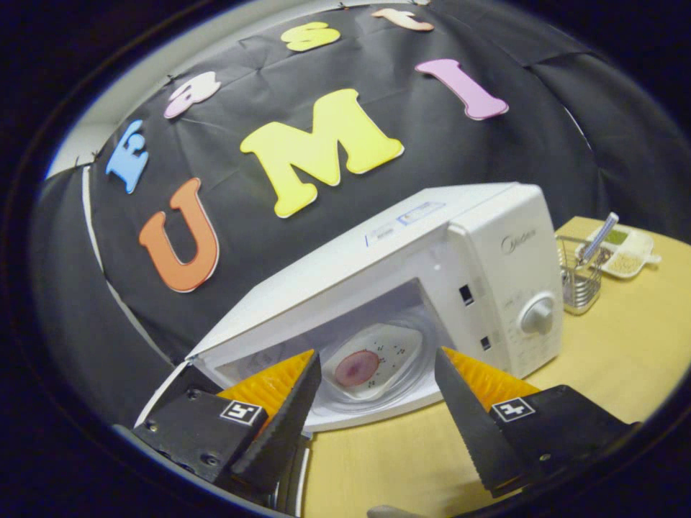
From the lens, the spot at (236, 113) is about 480 millimetres away.
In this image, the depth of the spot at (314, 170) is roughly 528 millimetres.
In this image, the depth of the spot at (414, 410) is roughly 247 millimetres.
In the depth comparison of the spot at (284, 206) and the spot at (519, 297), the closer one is the spot at (519, 297).
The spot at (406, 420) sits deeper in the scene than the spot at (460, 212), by 71 millimetres.
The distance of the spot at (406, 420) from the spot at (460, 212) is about 306 millimetres.
